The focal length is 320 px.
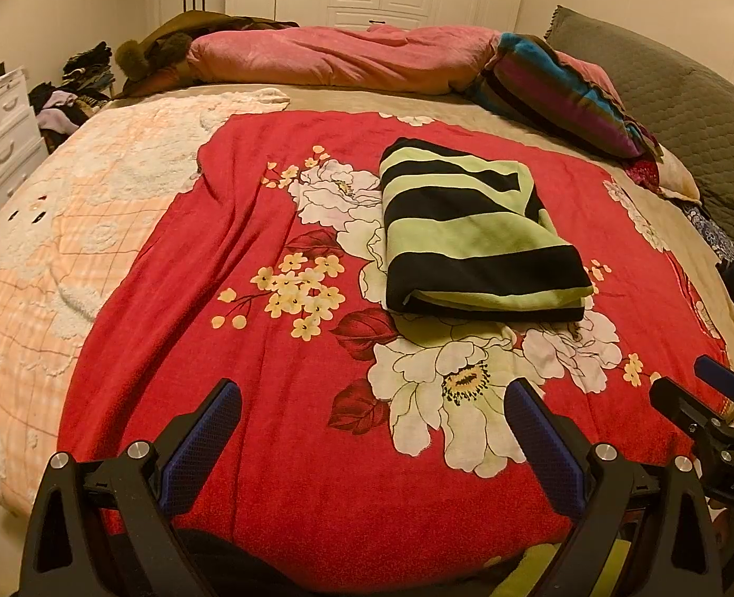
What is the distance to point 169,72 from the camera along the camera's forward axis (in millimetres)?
703

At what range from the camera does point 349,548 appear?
16.4 cm

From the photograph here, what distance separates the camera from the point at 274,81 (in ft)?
2.394

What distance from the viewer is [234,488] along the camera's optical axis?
0.590 ft

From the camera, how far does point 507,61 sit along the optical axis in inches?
24.02

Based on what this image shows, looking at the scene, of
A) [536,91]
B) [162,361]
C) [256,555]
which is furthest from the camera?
[536,91]

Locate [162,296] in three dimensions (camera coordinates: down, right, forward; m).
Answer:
(-0.001, -0.186, 0.254)

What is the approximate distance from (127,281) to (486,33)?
1.082 m

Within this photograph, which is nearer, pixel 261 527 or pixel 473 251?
pixel 261 527

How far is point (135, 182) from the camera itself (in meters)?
0.392

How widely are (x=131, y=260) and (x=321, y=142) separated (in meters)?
0.332

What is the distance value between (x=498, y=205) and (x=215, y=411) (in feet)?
0.965

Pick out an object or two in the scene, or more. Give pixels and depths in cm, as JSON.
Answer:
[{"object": "folded garment", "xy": [468, 238], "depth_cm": 28.4}, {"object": "striped pillow", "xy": [566, 96], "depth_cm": 60.0}, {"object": "pink duvet", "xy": [339, 59], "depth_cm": 68.6}, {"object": "red flowered blanket", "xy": [266, 433], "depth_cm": 20.9}]

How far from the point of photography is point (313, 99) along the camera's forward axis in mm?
666

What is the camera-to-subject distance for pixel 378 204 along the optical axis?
1.285 ft

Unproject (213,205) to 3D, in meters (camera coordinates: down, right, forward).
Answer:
(-0.111, -0.186, 0.350)

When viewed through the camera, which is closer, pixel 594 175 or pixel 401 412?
pixel 401 412

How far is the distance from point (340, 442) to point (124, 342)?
198mm
